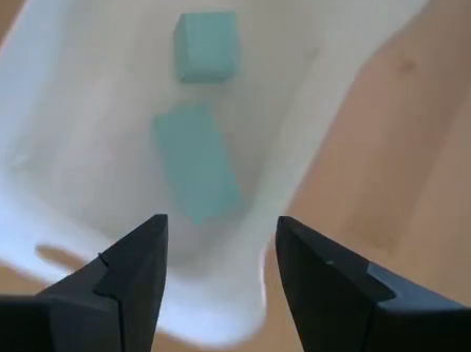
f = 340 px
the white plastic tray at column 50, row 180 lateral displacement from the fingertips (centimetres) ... 9 to the left
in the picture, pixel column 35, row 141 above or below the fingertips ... above
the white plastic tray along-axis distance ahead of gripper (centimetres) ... 9
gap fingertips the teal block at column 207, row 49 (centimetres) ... 12
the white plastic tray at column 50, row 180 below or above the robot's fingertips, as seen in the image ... above
